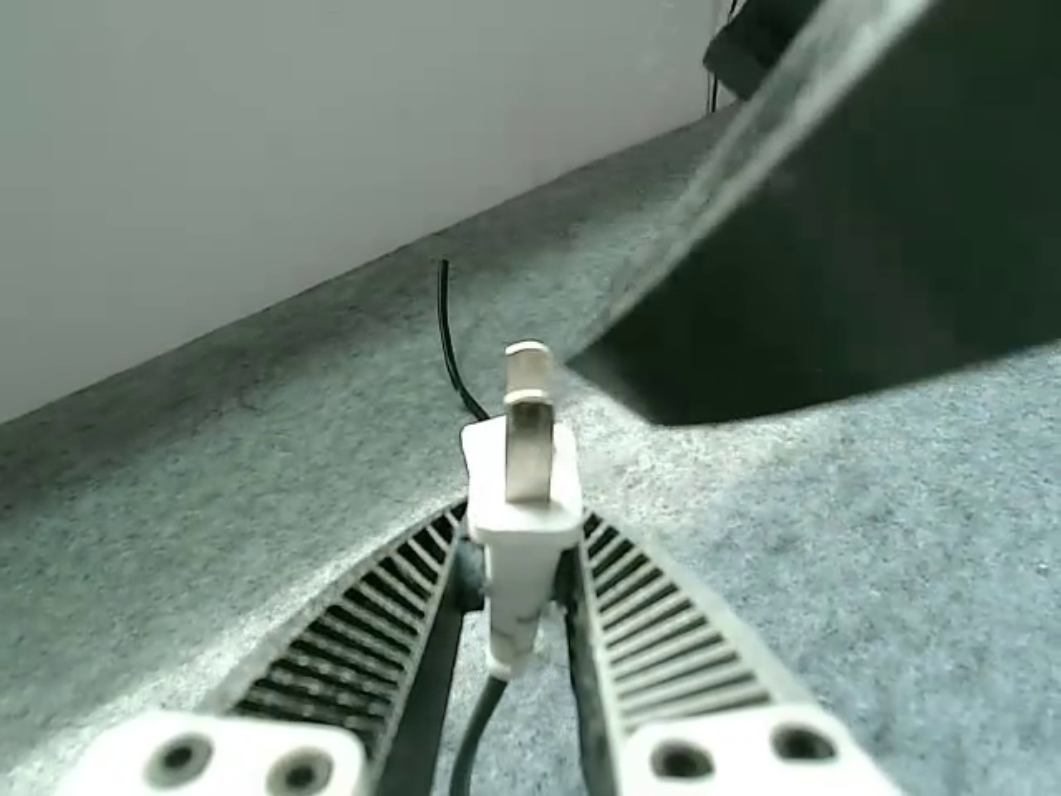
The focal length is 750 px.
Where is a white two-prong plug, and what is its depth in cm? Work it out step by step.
Location: (526, 473)
Edge pixels: (468, 516), (580, 503)
Apparent span = √((580 − 468)² + (516 − 503)²) = 113 px
True span ≈ 1.7 cm
Distance = focal length × true span ÷ apparent span = 750 × 1.7 ÷ 113 = 11.3 cm
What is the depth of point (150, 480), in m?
0.352
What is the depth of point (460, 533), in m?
0.120
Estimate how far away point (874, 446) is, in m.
0.302
